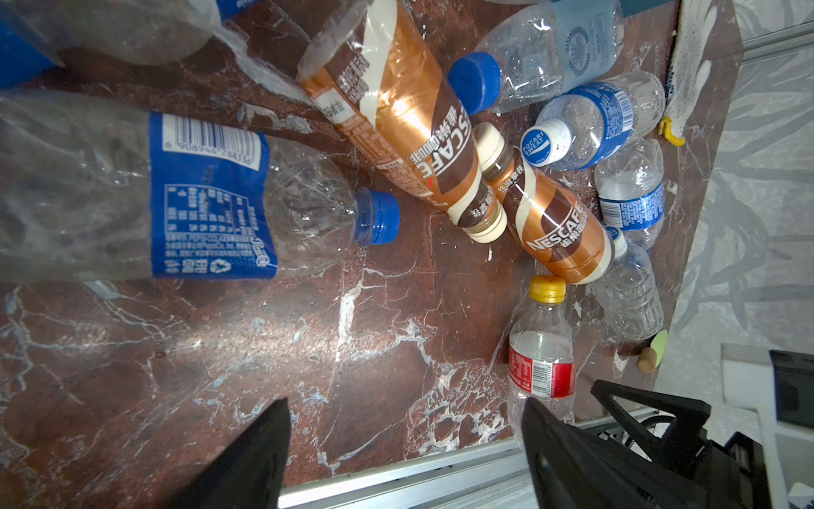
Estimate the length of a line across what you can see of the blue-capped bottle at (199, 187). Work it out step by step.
Physical size ≈ 5.8 cm
Edge pixels: (199, 121), (199, 278)
Apparent size = 278 - 121 = 157 px
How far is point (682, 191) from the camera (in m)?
0.51
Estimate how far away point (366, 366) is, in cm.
20.9
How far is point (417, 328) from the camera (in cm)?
23.0
